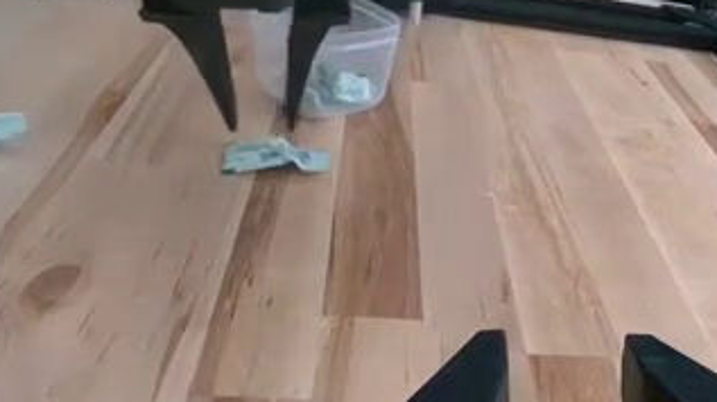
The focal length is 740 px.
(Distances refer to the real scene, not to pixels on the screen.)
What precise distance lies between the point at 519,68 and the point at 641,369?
0.543m

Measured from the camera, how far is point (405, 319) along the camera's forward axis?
1.059 ft

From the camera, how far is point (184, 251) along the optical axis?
35.6 cm

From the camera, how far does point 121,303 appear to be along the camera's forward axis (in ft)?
1.056

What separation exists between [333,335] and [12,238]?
15.1 centimetres

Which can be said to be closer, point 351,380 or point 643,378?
point 643,378

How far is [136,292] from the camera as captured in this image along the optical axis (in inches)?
12.92

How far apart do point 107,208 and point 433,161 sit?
18.2cm

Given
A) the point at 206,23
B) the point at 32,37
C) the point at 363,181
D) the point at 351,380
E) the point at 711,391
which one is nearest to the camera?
the point at 711,391

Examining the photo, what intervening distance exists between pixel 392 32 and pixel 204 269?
0.680 ft

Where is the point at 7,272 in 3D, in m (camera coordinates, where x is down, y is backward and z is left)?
(0.030, -0.335, 0.141)

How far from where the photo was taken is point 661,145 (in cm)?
50.5

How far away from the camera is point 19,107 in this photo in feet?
1.522

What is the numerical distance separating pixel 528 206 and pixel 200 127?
200 mm

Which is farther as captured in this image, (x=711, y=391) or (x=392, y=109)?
(x=392, y=109)

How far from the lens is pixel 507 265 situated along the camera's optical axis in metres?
0.363

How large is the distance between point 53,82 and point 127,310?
0.759 feet

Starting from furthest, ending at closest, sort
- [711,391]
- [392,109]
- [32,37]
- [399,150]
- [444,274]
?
[32,37], [392,109], [399,150], [444,274], [711,391]

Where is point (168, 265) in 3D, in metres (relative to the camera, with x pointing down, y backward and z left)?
(0.029, -0.346, 0.081)

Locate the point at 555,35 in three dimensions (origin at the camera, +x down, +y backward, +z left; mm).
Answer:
(-161, -692, -190)

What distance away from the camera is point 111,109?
1.548 feet

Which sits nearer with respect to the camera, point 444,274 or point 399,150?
point 444,274

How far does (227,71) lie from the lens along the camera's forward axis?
39.9 cm
